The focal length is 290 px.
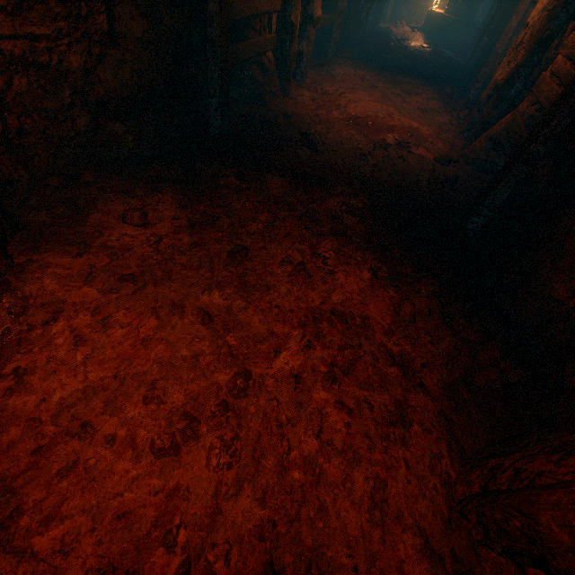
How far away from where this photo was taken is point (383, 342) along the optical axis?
108 inches

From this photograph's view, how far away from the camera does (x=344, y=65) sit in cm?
826

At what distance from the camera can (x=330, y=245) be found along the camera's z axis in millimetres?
3262

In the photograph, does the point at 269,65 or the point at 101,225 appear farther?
the point at 269,65

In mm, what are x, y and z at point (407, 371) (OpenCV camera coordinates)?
(1111, 778, 2662)

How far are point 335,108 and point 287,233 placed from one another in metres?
4.54

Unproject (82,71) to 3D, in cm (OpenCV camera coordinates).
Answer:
(-221, -233, 310)

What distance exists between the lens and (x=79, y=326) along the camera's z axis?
7.70ft

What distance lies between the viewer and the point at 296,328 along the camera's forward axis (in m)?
2.67

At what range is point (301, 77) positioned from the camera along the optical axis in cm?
695

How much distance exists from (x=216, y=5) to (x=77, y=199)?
293 cm

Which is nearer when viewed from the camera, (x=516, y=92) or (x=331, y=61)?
(x=516, y=92)

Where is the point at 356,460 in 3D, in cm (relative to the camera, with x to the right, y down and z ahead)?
(49, 123, 205)

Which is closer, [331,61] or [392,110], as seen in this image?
[392,110]

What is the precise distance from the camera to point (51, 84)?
9.57ft

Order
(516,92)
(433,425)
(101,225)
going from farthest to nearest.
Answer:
(516,92) > (101,225) > (433,425)

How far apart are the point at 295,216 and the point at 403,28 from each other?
1718 centimetres

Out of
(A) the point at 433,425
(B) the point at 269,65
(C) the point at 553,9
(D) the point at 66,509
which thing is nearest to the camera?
(D) the point at 66,509

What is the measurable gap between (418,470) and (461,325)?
5.38ft

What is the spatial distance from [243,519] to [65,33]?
174 inches

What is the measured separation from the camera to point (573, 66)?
12.8 ft

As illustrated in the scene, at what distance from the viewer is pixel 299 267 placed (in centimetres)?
304

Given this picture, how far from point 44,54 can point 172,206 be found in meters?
1.71
